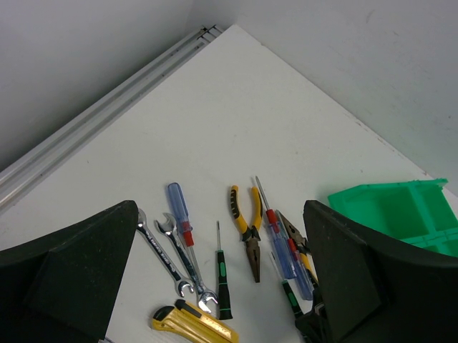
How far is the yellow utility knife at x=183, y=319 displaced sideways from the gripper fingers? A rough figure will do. Probably 2 in to the left.
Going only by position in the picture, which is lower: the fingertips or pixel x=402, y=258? In the picture, pixel x=402, y=258 appears lower than the fingertips.
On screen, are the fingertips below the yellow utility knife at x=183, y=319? No.
